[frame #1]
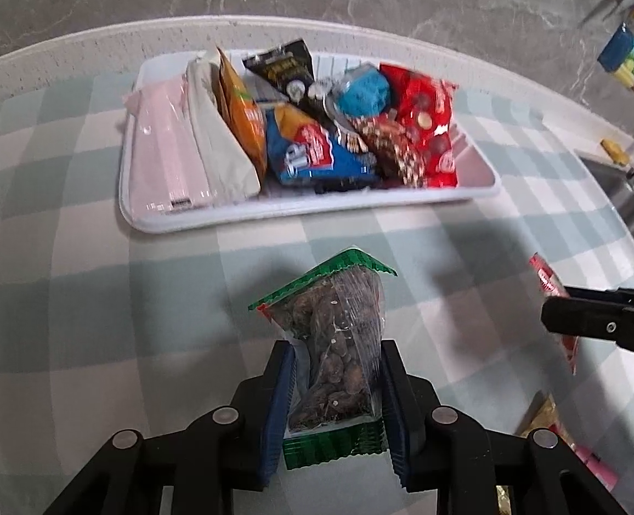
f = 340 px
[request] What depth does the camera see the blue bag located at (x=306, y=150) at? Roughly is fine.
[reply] 0.18 meters
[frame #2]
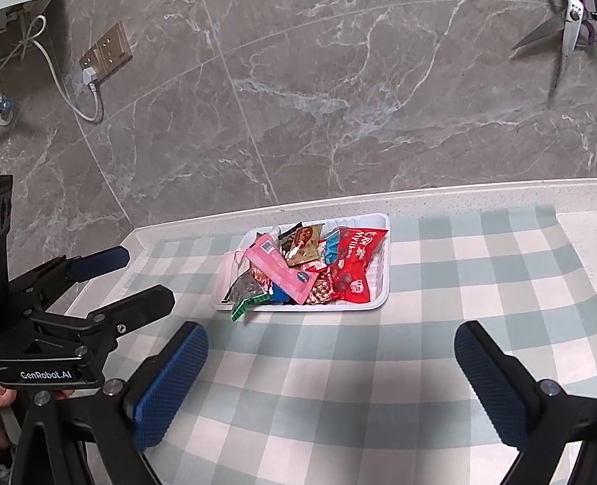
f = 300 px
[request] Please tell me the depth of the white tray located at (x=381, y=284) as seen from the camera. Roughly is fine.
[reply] 0.38 meters
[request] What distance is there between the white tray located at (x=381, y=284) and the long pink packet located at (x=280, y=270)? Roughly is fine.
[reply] 0.14 meters
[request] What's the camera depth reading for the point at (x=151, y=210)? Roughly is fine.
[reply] 0.69 meters
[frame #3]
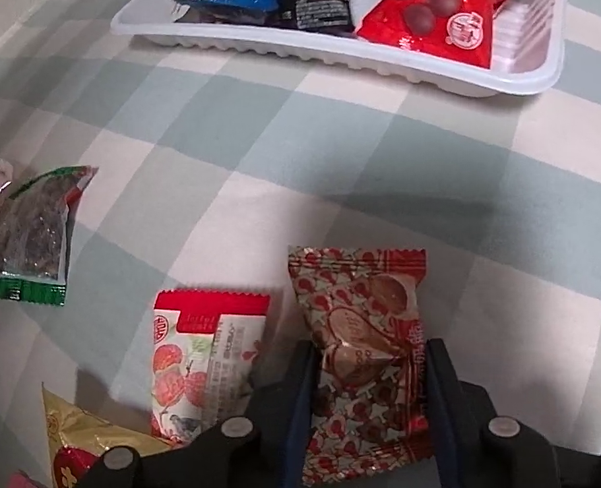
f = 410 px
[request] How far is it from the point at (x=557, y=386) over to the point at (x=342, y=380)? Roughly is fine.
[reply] 0.07 meters
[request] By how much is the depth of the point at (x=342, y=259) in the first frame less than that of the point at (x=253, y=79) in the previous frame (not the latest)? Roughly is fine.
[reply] 0.29 meters
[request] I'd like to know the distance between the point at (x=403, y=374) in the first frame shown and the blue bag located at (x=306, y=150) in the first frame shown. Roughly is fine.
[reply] 0.13 meters
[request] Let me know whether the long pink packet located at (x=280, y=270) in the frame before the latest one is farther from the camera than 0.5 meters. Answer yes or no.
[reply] no
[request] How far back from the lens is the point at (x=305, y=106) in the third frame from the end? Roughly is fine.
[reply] 0.22 meters
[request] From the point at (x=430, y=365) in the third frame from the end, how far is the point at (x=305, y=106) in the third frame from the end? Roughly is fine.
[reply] 0.19 meters
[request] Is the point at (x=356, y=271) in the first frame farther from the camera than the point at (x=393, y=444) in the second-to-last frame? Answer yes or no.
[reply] no
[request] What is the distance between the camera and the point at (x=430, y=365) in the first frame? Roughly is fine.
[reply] 0.18 meters
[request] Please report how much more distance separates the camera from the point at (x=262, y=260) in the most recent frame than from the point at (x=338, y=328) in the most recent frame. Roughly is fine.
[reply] 0.04 meters
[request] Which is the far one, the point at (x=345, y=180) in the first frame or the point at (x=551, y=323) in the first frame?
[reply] the point at (x=345, y=180) in the first frame
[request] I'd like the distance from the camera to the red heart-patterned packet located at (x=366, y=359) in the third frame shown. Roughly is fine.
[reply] 0.11 meters
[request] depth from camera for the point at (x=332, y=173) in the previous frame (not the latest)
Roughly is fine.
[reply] 0.50 meters
